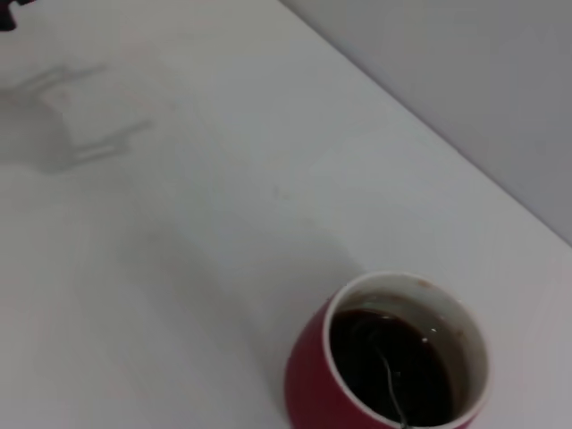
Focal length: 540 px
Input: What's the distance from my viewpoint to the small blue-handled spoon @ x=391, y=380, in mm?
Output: 282 mm from the camera.
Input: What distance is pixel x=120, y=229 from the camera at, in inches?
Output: The camera is 13.7 in from pixel x=120, y=229.
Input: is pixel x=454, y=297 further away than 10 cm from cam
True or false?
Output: True
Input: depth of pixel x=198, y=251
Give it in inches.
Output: I'd say 13.8 in.
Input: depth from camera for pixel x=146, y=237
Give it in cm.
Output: Estimated at 34.9 cm.
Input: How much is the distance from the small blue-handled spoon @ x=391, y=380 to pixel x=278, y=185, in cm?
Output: Roughly 16.8 cm.
